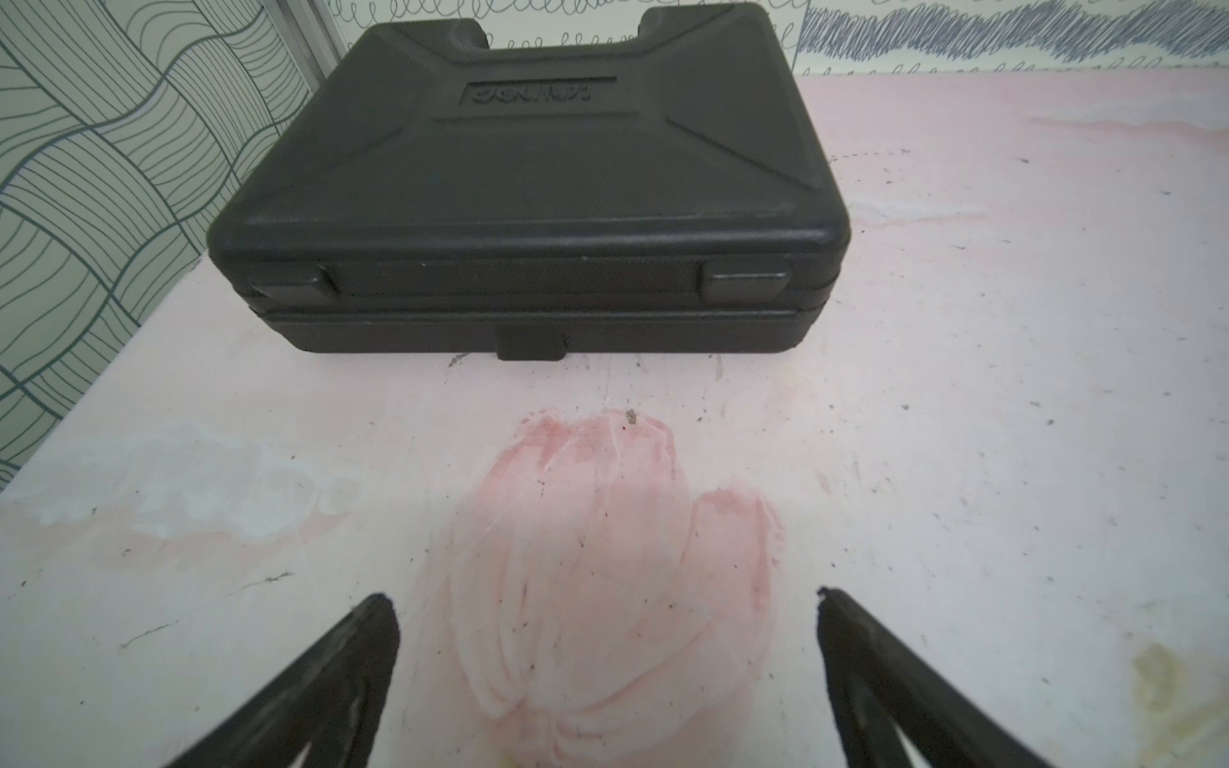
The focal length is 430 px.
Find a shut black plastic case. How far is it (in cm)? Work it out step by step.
Pixel: (530, 186)
Endpoints: (234, 196), (832, 175)
Size in the image = sqrt((832 - 234)^2 + (196 - 175)^2) = 598 px
Physical size: about 21.8 cm
Depth = focal length * physical size / size in the image = 430 * 21.8 / 598 = 15.7 cm
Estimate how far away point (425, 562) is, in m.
0.15
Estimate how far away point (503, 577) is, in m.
0.14
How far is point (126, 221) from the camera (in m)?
0.25
